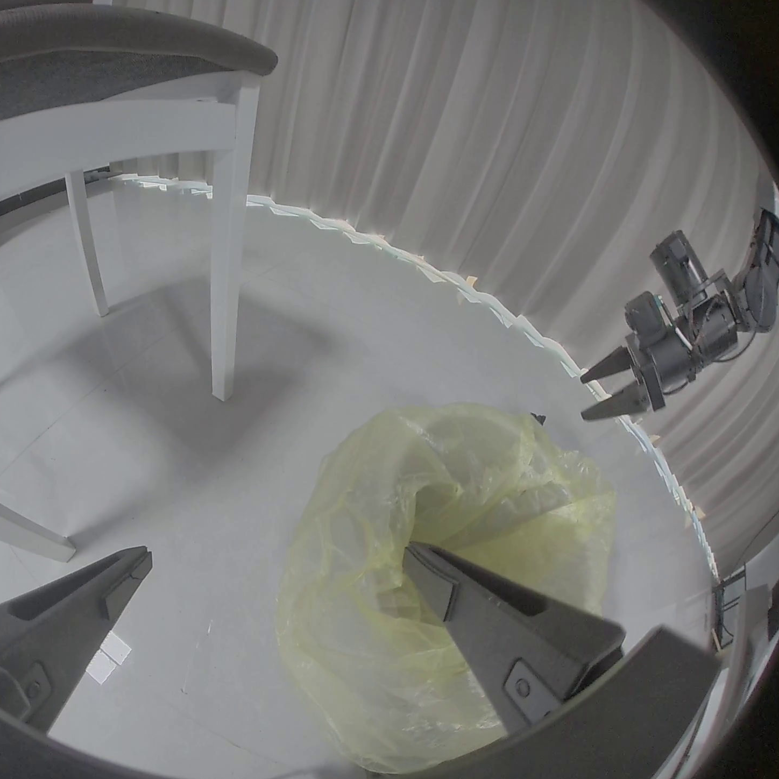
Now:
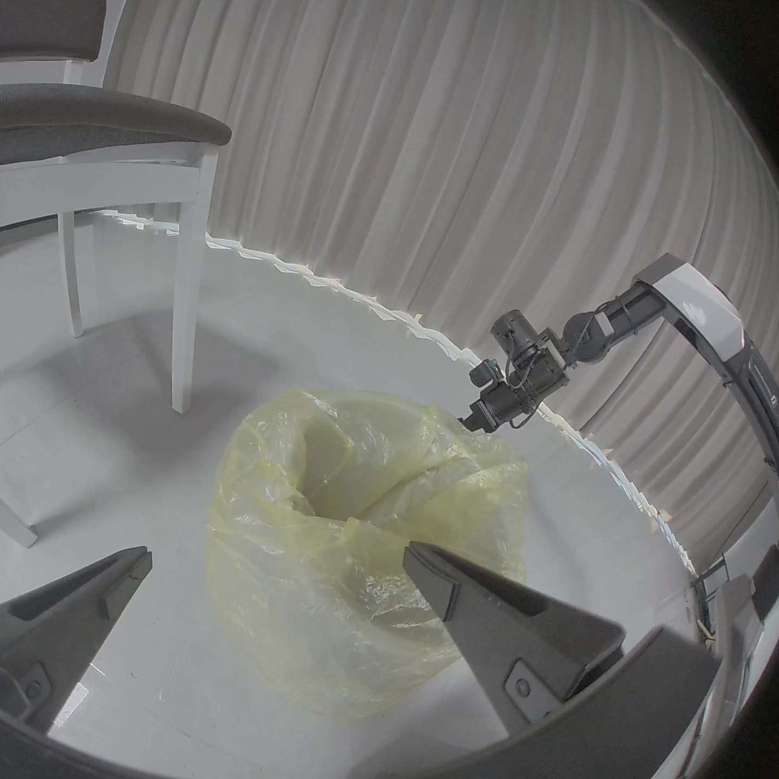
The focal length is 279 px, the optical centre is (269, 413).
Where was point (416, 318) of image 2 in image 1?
[468, 280]
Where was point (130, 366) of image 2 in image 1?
[164, 346]
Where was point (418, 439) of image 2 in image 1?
[515, 462]
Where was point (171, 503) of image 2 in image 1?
[218, 507]
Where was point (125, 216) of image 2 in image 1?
[146, 178]
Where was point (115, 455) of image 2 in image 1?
[154, 454]
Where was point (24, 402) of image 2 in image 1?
[50, 396]
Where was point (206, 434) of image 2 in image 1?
[253, 424]
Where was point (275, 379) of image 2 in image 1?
[324, 355]
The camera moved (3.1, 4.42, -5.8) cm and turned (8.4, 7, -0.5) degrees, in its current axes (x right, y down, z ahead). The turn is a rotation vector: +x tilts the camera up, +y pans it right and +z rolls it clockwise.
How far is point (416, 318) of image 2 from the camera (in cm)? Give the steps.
Match in image 1: (468, 280)
Lens distortion: too large to triangulate
Depth by eye ≈ 120.5 cm
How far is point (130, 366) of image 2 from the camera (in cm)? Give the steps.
Match in image 1: (164, 346)
Lens distortion: too large to triangulate
Depth by eye ≈ 56.1 cm
